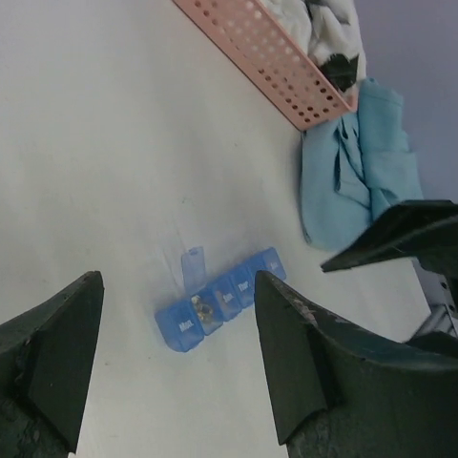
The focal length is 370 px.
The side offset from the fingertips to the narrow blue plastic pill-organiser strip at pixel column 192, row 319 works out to 1 cm to the right.
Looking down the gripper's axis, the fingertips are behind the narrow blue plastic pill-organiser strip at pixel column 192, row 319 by 7 cm.
